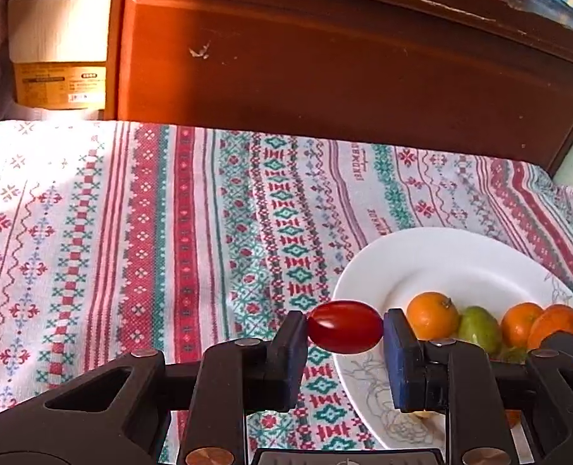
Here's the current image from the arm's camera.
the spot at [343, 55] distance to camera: 337 millimetres.
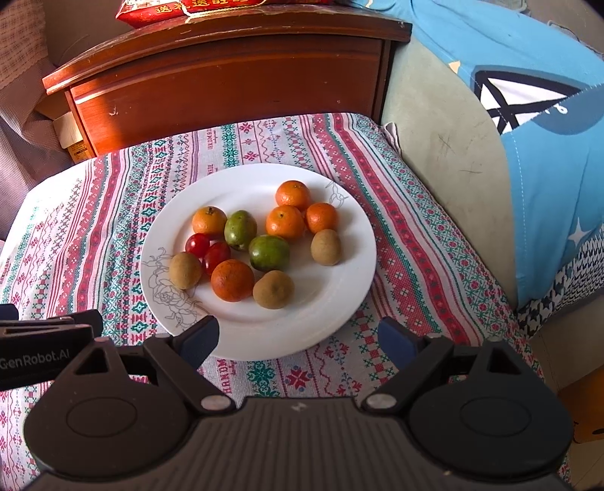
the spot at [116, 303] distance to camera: 205 millimetres.
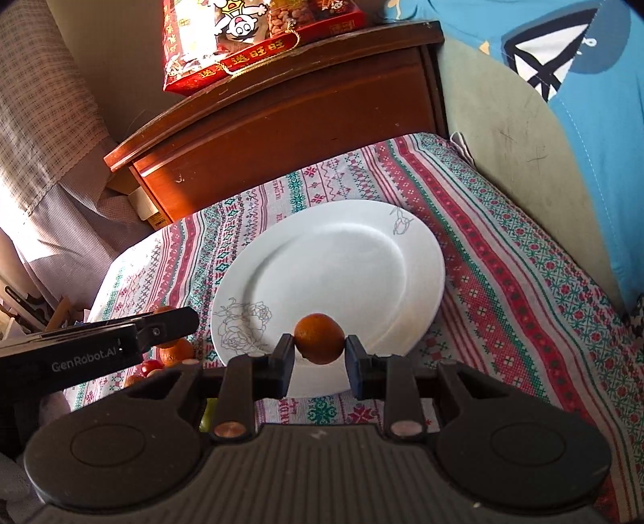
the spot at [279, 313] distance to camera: 244 millimetres.
